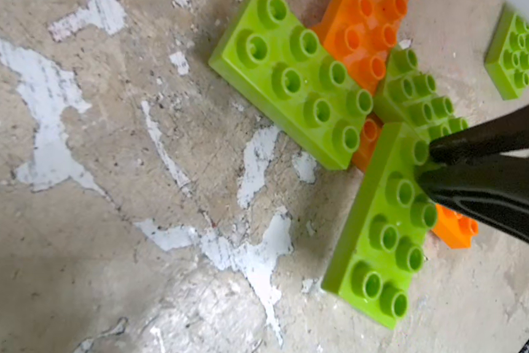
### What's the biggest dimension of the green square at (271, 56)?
about 2.3 in

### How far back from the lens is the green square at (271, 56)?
about 5.4 in

